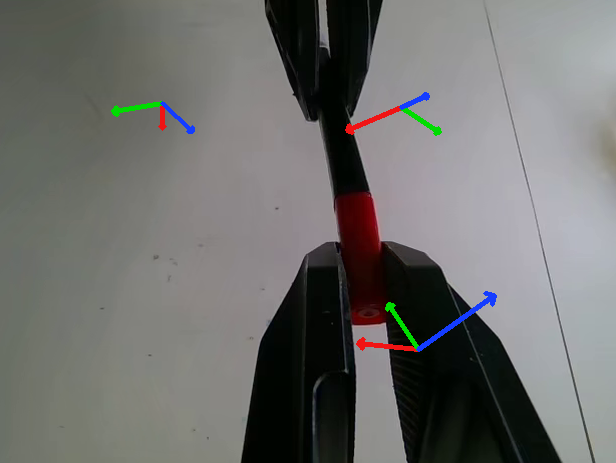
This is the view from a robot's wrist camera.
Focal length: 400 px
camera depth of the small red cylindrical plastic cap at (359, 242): 10 centimeters
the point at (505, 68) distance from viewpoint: 34 centimeters
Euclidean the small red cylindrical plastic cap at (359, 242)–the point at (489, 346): 4 centimeters
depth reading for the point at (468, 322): 7 centimeters
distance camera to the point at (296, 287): 8 centimeters
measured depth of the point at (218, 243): 17 centimeters
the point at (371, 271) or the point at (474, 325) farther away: the point at (371, 271)
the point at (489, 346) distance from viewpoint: 6 centimeters
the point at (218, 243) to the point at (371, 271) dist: 9 centimeters
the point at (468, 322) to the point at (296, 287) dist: 3 centimeters
